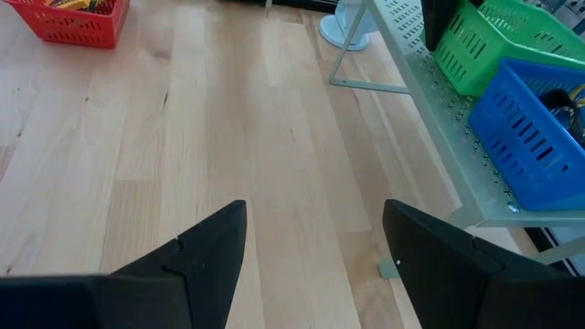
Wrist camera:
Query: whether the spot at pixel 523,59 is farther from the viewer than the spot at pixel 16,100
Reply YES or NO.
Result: NO
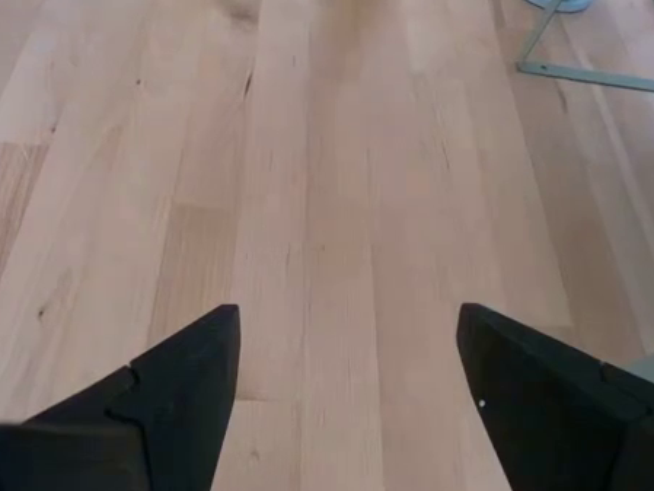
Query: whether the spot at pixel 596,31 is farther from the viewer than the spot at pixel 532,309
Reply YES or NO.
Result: YES
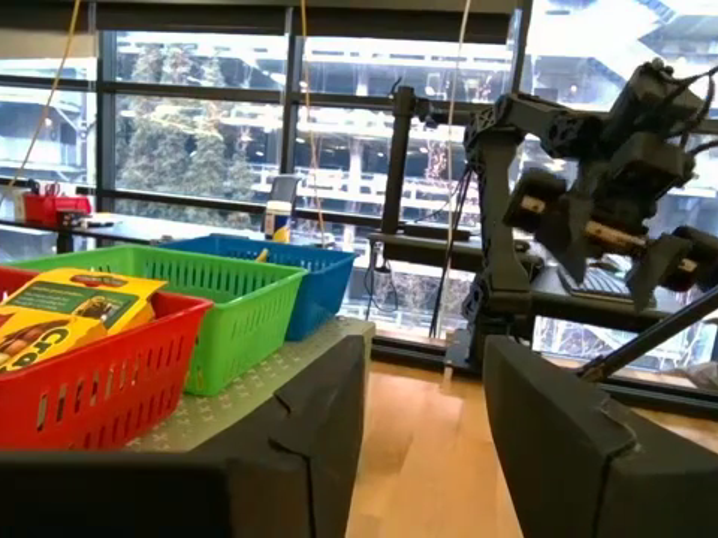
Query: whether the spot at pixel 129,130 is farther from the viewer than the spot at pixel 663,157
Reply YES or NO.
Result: YES
